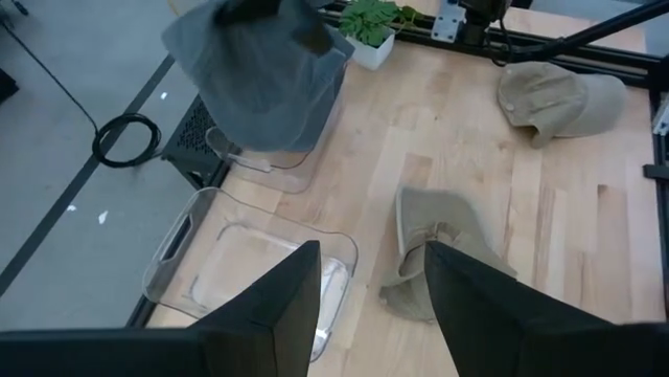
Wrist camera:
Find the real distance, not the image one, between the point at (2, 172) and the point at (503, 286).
about 2.286 m
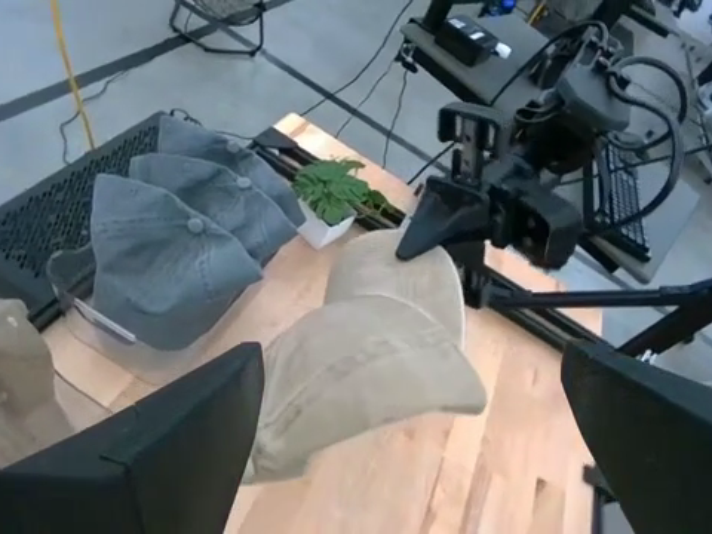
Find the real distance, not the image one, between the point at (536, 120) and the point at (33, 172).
about 1.779 m
